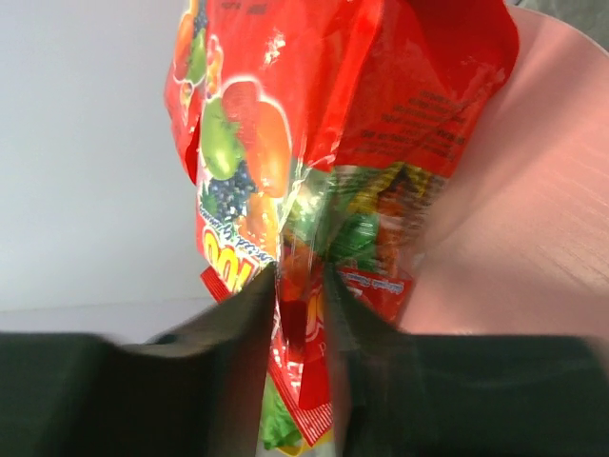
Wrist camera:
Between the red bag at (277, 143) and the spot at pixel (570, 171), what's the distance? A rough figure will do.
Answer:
9 centimeters
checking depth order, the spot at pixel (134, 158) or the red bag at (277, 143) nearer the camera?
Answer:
the red bag at (277, 143)
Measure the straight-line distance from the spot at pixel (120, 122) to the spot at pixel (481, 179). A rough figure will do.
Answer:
49 centimeters
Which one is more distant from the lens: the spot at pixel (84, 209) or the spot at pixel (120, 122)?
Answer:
the spot at pixel (84, 209)
